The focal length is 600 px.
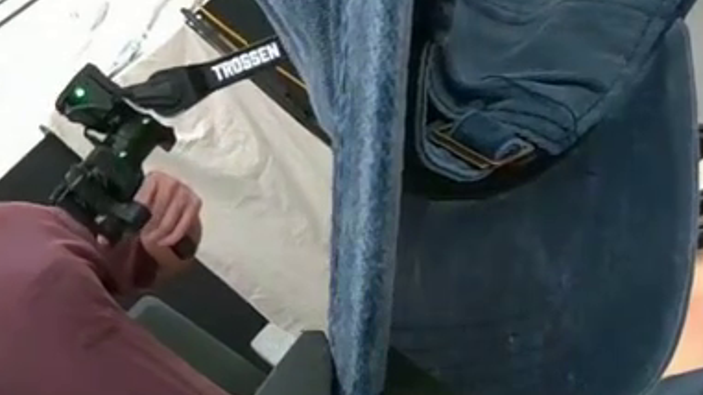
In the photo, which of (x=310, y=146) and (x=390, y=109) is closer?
(x=390, y=109)

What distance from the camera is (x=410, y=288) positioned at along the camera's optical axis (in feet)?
0.429

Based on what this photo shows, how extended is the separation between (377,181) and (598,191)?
0.348ft

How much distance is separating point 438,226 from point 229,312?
7.418 feet

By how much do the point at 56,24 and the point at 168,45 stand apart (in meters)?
0.644

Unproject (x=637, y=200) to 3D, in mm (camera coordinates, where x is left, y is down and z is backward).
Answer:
(-75, 1, -168)

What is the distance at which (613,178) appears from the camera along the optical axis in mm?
166

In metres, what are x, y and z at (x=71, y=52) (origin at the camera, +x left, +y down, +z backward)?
(1.375, -0.712, -2.846)

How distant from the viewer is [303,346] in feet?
0.314

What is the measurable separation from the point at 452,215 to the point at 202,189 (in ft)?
7.908

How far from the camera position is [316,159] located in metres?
2.868

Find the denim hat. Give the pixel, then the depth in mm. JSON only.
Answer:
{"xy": [355, 316], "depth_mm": 79}

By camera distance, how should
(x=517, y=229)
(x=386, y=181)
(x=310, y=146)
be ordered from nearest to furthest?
(x=386, y=181)
(x=517, y=229)
(x=310, y=146)

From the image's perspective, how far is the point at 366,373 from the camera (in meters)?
0.083

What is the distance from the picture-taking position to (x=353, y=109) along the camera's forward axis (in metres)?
0.081

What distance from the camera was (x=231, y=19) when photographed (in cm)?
289.7

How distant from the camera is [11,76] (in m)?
2.629
